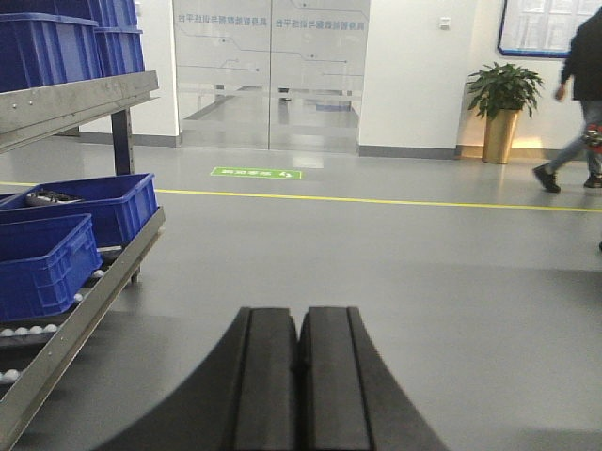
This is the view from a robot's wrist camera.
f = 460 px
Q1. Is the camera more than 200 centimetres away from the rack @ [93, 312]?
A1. no

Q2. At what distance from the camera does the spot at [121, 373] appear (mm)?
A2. 1471 millimetres

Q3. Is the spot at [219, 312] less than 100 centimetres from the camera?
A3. no

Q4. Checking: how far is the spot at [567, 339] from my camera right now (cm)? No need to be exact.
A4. 174 centimetres

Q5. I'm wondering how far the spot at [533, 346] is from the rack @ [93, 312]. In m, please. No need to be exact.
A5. 1.51 metres

